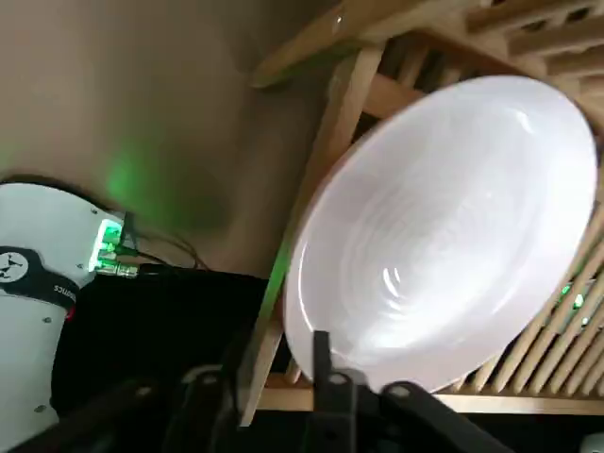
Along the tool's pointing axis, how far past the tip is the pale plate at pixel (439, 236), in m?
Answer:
0.068 metres
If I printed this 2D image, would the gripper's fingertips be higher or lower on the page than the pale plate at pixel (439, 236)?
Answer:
lower
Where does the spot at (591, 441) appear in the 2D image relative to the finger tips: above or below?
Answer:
below
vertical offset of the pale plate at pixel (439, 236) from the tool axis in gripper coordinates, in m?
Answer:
up by 0.040 metres
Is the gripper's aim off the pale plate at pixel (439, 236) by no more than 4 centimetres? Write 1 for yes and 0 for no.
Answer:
0
